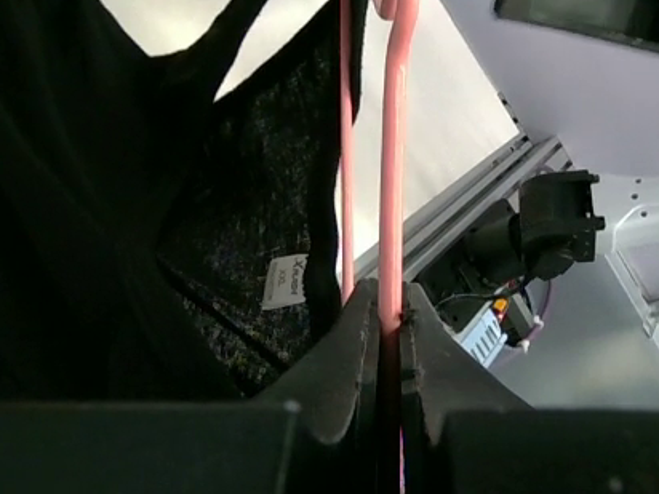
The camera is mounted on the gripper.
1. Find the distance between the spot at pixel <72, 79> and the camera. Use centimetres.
Estimated at 40.2 cm.
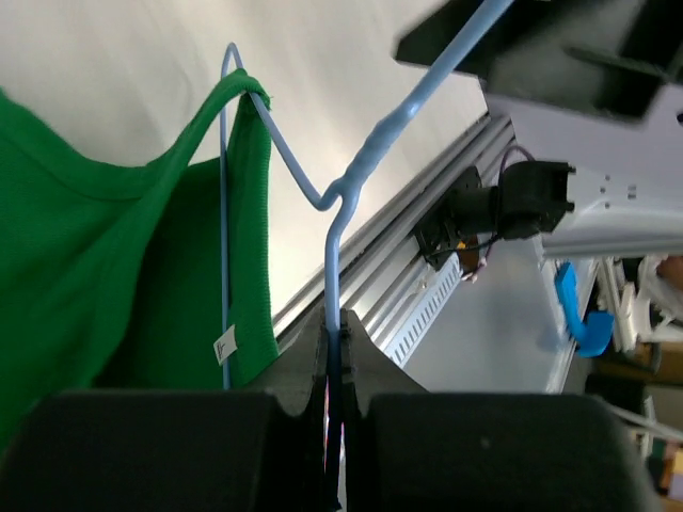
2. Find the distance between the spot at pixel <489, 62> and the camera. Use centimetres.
Estimated at 17.6 cm.
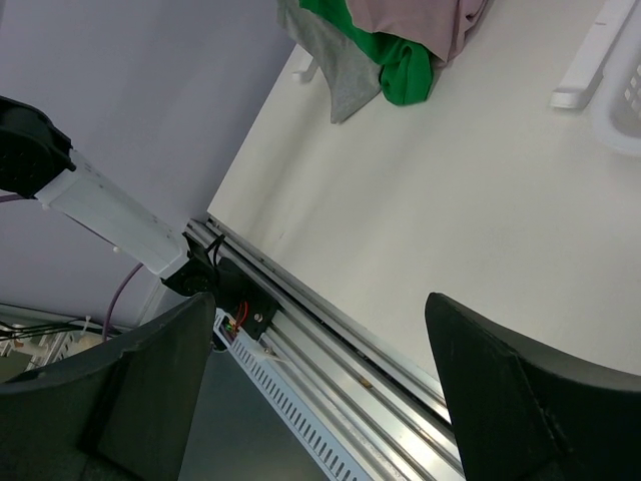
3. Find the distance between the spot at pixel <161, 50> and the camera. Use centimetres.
Estimated at 74.3 cm.
